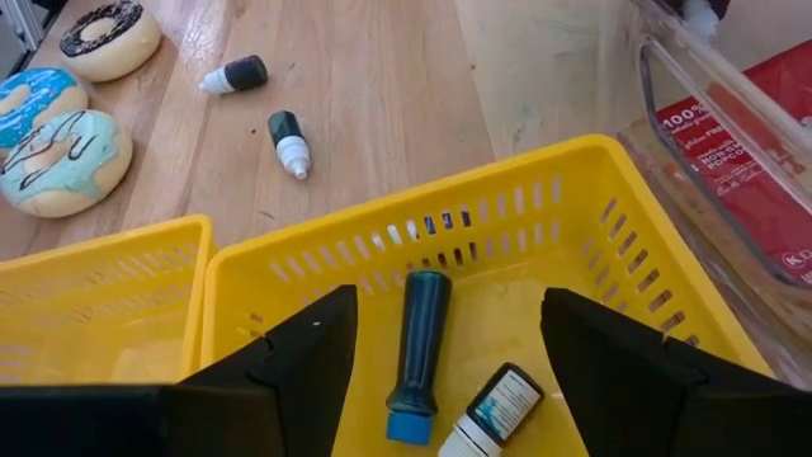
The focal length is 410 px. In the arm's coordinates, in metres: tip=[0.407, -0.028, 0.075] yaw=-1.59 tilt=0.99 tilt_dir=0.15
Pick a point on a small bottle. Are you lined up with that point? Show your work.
Small bottle: pixel (492, 409)
Spot straight below the gripper: (476, 372)
Offset right in the image ~ 0.005 m
Offset up in the image ~ -0.016 m
Image right, in the arm's axes = (cos(yaw), sin(yaw)) = (cos(-1.59), sin(-1.59)) = (-0.019, -1.000)
Image up, in the arm's axes = (-sin(yaw), cos(yaw)) = (1.000, -0.019)
Move = offset right * image right + offset up * image up = 0.005 * (-0.019, -1.000) + (-0.016) * (1.000, -0.019) = (-0.016, -0.005) m
Target = tip + move = (0.407, -0.028) + (-0.016, -0.005) = (0.391, -0.033) m
Length of the move = sqrt((-0.016)**2 + (-0.005)**2) = 0.017 m
Lined up (within 0.02 m)? 0.017 < 0.02, so yes
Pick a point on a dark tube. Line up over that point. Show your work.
Dark tube: pixel (415, 352)
Spot straight below the gripper: (476, 372)
Offset right in the image ~ -0.021 m
Offset up in the image ~ 0.006 m
Image right, in the arm's axes = (cos(yaw), sin(yaw)) = (cos(-1.59), sin(-1.59)) = (-0.019, -1.000)
Image up, in the arm's axes = (-sin(yaw), cos(yaw)) = (1.000, -0.019)
Move = offset right * image right + offset up * image up = -0.021 * (-0.019, -1.000) + 0.006 * (1.000, -0.019) = (0.006, 0.021) m
Target = tip + move = (0.407, -0.028) + (0.006, 0.021) = (0.413, -0.007) m
Length of the move = sqrt(0.006**2 + 0.021**2) = 0.022 m
Lined up already (within 0.02 m)? 0.022 >= 0.02, so no
